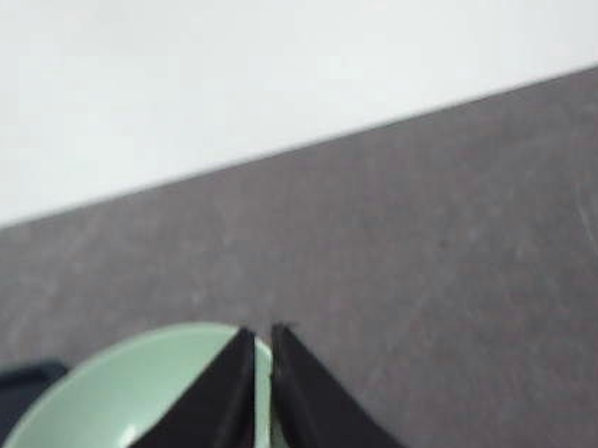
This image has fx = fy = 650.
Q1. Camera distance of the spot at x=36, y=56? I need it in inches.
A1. Somewhere near 27.1 in.

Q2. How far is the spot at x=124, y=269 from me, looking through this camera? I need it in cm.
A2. Somewhere near 57.4 cm.

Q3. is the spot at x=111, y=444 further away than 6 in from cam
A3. Yes.

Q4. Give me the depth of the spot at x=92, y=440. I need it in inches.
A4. It's roughly 13.4 in from the lens.

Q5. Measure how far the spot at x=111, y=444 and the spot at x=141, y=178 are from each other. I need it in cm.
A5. My estimate is 45.1 cm.

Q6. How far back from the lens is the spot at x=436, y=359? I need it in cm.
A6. About 36.6 cm from the camera.

